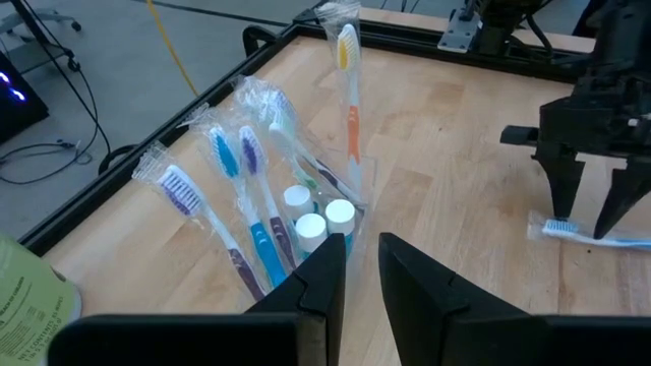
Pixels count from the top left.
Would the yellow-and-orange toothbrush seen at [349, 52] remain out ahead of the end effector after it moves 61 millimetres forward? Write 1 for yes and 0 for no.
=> 1
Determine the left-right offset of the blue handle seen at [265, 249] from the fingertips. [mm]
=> 51 millimetres left
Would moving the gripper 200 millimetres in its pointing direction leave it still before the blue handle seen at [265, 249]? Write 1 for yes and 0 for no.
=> 0
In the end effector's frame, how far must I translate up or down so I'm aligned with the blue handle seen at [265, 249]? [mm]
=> 58 millimetres down
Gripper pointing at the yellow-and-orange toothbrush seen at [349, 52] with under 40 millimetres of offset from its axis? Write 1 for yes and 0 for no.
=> 0
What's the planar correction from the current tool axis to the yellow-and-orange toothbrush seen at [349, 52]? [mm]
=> 4 millimetres right and 65 millimetres up
